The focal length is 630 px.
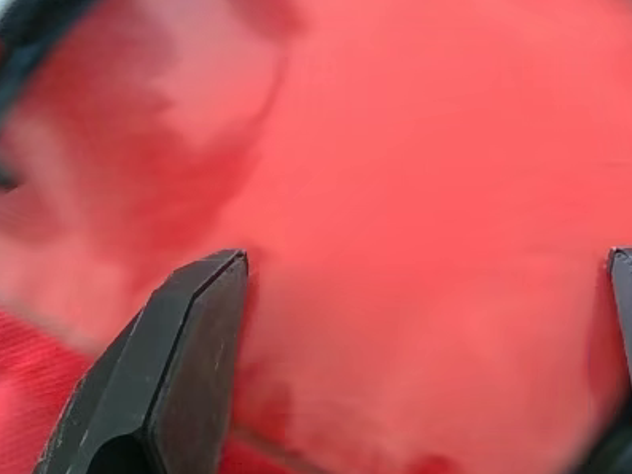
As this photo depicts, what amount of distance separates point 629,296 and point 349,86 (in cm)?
8.1

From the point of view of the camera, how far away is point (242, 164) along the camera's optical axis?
151 millimetres

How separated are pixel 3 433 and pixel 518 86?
132 millimetres

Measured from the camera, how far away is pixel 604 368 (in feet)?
0.39

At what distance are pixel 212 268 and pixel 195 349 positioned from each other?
0.02 metres

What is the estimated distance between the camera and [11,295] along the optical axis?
0.463 feet

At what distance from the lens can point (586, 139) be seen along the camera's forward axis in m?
0.14

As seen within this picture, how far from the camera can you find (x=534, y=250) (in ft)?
0.43

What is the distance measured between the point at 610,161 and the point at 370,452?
83mm

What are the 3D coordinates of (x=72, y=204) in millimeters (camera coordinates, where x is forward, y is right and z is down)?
(151, -56, -8)

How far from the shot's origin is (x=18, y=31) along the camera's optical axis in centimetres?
17.3

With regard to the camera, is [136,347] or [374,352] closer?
[136,347]

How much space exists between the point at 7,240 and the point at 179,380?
0.259 ft

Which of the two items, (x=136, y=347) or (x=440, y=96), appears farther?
(x=440, y=96)

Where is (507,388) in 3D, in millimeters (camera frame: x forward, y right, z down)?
(122, 38, 30)

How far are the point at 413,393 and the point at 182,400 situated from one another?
5.3 centimetres

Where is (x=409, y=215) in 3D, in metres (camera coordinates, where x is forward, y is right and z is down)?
(0.140, 0.021, -0.005)

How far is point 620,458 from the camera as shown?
0.11 m

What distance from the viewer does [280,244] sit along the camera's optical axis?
0.14 meters

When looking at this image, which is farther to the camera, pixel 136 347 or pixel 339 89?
pixel 339 89

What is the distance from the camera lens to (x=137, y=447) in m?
0.08
